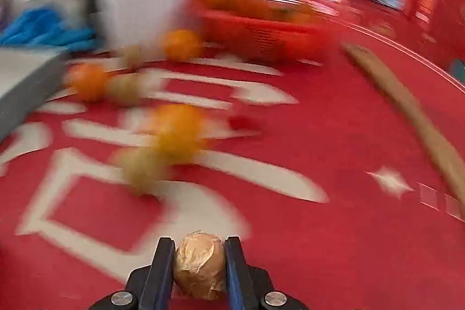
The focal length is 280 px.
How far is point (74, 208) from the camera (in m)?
0.147
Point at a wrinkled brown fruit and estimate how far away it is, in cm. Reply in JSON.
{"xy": [201, 265], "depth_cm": 9.9}
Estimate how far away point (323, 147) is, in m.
0.167
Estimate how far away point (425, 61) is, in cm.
26.6
